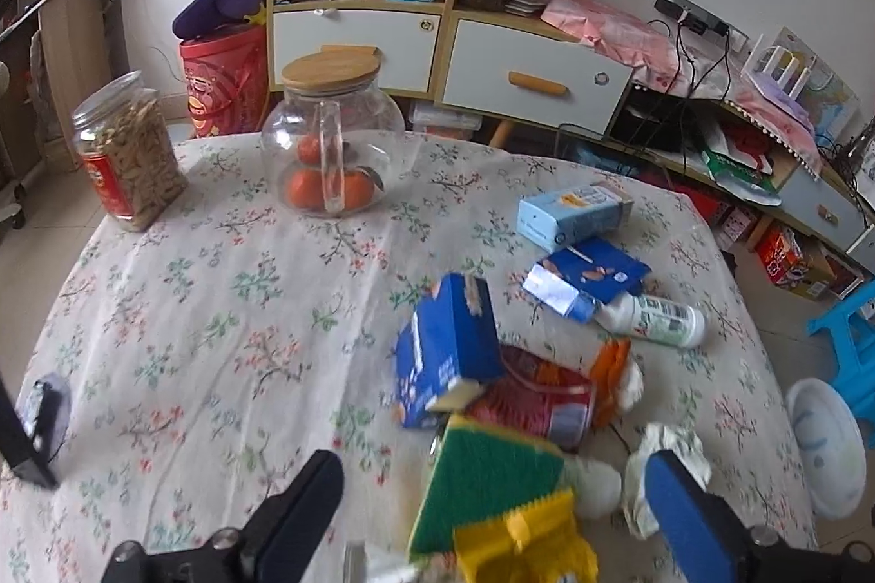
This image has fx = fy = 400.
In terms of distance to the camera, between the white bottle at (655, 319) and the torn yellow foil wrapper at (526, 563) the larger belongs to the white bottle.
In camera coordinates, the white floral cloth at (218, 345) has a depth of 23 cm.
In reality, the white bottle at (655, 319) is 4 cm wide.
